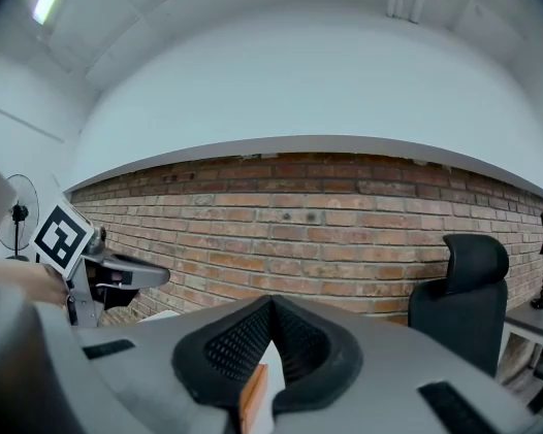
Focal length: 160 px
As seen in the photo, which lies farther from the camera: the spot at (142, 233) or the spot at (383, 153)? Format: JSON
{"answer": "spot at (142, 233)"}
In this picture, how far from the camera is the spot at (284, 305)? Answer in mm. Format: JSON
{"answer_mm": 92}
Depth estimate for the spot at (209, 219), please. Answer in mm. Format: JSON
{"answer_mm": 601}
